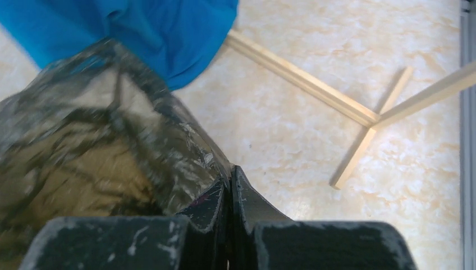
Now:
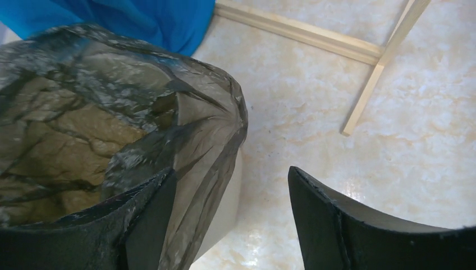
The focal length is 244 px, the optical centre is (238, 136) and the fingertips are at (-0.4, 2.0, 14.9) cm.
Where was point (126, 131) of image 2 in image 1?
[128, 167]
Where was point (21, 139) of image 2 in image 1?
[32, 186]
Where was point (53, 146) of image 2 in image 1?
[56, 188]
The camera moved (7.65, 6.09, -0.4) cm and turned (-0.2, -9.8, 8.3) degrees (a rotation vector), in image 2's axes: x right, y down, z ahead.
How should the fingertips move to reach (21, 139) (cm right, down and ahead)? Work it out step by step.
In image 1: (32, 186)
Lens distortion: small
Corrected for the turn = (32, 186) rotated by (0.2, 9.8, -8.3) degrees = (103, 203)
Disparity in x = 103 − 21 = 82 px
Pixels from centre = 103 − 238 = -135 px
Depth = (focal length × move right − pixels from centre × move ahead) ÷ disparity = (244 × 7.65 − (-135) × (-0.4)) ÷ 82 = (1866.6 − 54) ÷ 82 = 1812.6 ÷ 82 = 22.1 cm
Right of the camera ≈ -20.0 cm
Down from the camera ≈ 0.3 cm
Offset = (right, down, depth) − fingertips = (-20.0, 0.3, 22.1) − (-0.4, 2.0, 14.9) = (-19.6, -1.7, 7.2) cm
Between the fingers? no
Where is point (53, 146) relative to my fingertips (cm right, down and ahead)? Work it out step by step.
In image 1: (56, 188)
Lens distortion: small
Corrected for the turn = (56, 188) rotated by (0.2, 9.8, -8.3) degrees = (122, 202)
Disparity in x = 122 − 53 = 69 px
Pixels from centre = 122 − 238 = -116 px
Depth = (focal length × move right − pixels from centre × move ahead) ÷ disparity = (244 × 7.65 − (-116) × (-0.4)) ÷ 69 = (1866.6 − 46.4) ÷ 69 = 1820.2 ÷ 69 = 26.4 cm
Right of the camera ≈ -20.4 cm
Down from the camera ≈ 1.1 cm
Offset = (right, down, depth) − fingertips = (-20.4, 1.1, 26.4) − (-0.4, 2.0, 14.9) = (-20.0, -0.9, 11.5) cm
Between the fingers? no
